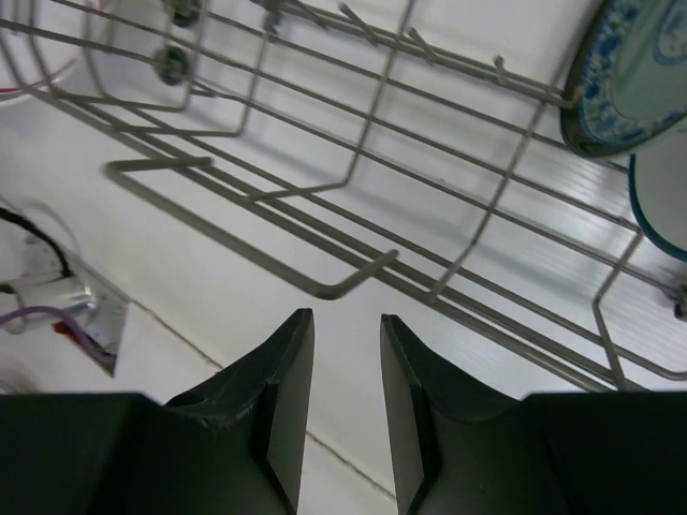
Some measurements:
Would pixel (352, 81) be farther from the viewpoint than the blue-green patterned plate? It may not be in the frame, in which case answer "absent".
yes
How far from the camera would you say pixel (449, 371) is? I need it in centimetres.
9
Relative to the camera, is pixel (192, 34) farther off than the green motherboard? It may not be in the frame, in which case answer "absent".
absent
